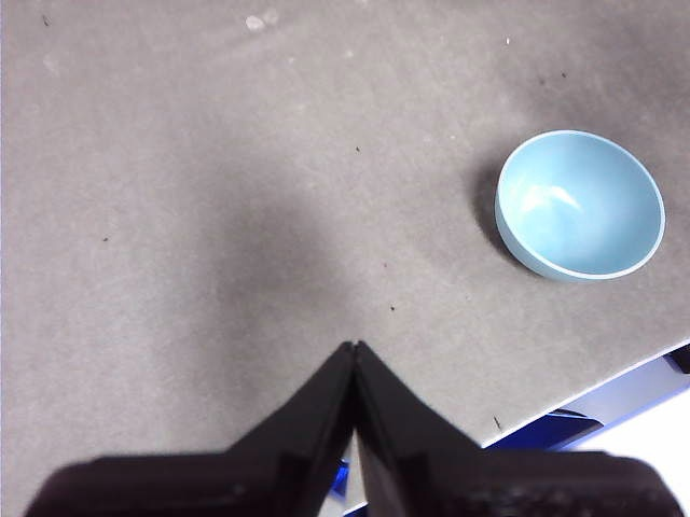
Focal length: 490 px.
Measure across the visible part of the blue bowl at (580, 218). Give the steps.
Physical size: about 12.2 cm
Edge pixels: (495, 205), (662, 205)
Size in pixels = 662 - 495 = 167 px
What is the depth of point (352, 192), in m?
0.412
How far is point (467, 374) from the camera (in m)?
0.363
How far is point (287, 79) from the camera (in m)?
0.450
